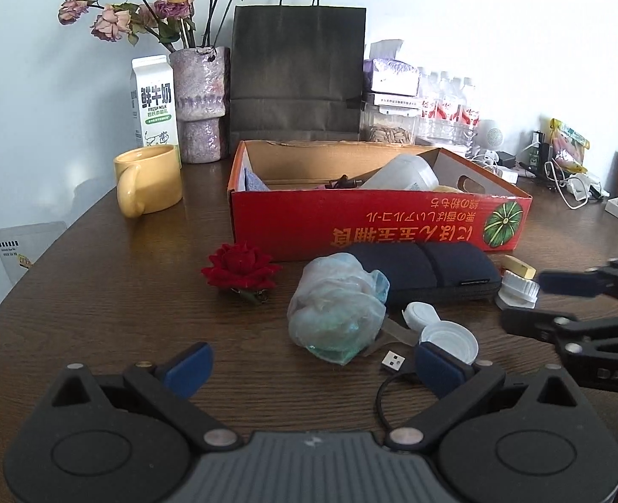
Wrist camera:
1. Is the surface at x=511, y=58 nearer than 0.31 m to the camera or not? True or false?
false
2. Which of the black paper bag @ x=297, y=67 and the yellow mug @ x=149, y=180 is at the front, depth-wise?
the yellow mug
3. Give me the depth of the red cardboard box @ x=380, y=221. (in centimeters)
28.2 cm
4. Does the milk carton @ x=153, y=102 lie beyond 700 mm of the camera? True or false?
false
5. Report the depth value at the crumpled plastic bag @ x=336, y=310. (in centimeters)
17.9 cm
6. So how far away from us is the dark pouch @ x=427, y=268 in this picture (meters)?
0.238 m
